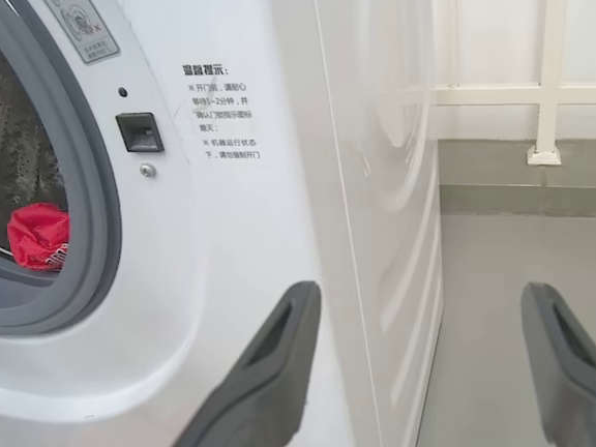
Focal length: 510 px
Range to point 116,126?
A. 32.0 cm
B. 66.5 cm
A. 32.0 cm
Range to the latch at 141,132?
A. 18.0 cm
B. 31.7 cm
B. 31.7 cm
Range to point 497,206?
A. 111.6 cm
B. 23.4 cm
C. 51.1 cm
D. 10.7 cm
A. 111.6 cm
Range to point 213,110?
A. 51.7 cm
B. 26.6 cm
B. 26.6 cm
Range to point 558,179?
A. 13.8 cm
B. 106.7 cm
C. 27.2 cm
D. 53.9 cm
B. 106.7 cm
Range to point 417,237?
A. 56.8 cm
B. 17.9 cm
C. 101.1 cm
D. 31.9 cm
A. 56.8 cm
